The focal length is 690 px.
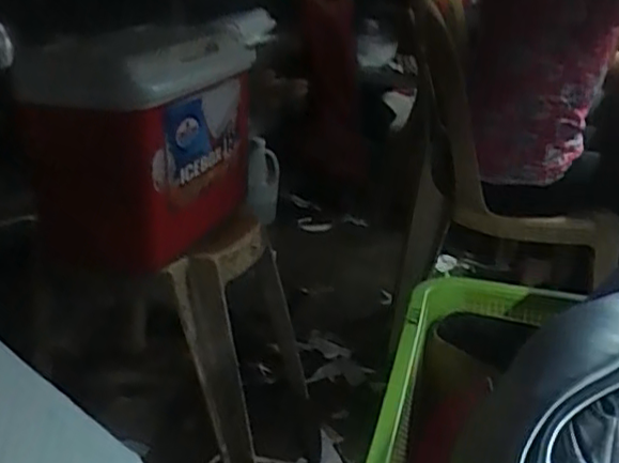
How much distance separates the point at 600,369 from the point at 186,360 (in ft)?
3.873

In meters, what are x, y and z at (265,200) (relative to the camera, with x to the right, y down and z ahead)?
(-0.113, -0.080, 1.769)

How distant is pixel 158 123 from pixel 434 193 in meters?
0.589

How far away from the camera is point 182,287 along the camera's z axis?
39.66 inches

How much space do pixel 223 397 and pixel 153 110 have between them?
1.460 ft

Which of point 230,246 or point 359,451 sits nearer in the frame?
point 230,246

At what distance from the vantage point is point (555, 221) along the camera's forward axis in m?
1.196

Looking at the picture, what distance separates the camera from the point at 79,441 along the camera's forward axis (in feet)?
1.030

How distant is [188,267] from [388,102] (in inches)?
50.30

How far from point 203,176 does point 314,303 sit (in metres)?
0.609

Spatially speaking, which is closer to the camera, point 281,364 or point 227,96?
point 227,96

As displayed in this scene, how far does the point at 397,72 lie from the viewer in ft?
6.533

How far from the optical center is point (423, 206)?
4.410 feet

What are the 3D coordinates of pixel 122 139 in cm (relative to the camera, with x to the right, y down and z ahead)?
(-24.3, -12.0, 89.0)

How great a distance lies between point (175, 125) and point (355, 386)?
67.1 centimetres

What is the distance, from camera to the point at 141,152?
892 millimetres

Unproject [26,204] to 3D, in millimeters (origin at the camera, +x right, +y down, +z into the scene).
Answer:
(-410, -39, 990)

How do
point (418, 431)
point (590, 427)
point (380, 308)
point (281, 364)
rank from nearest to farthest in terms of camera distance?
point (590, 427) < point (418, 431) < point (281, 364) < point (380, 308)

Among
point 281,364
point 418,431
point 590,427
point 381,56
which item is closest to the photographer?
point 590,427

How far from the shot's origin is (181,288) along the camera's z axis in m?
1.007

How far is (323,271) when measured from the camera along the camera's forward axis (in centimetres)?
162.5

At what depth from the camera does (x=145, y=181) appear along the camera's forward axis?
918 mm

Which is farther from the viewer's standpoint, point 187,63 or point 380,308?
point 380,308
